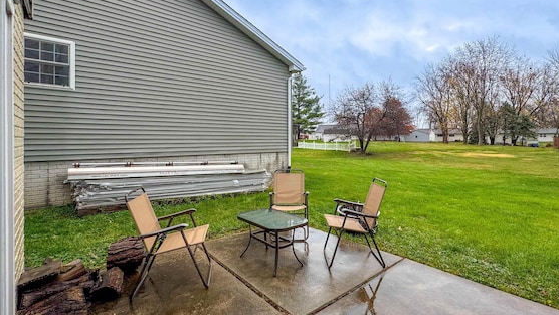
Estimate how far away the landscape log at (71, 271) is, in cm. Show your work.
Edge pixels: (57, 279), (85, 267)
True size ≈ 31.4 cm
Size in the image = √((85 − 57)² + (279 − 267)²) = 30 px
Focal length ≈ 270 px
Depth = focal length × true size / size in the image = 270 × 31.4 / 30 = 282.6 cm
